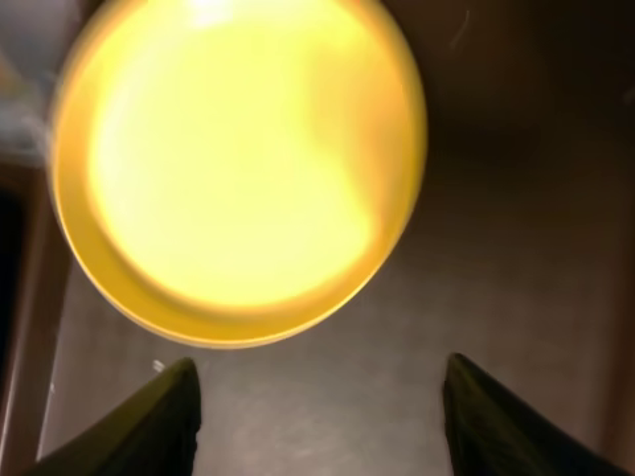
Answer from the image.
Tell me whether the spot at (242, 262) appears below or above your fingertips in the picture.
Above
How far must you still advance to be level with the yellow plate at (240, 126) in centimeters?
15.3 cm
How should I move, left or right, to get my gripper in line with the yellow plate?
Left
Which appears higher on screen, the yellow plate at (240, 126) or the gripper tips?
The yellow plate at (240, 126)
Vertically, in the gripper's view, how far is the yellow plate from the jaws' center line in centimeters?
3.1 cm up
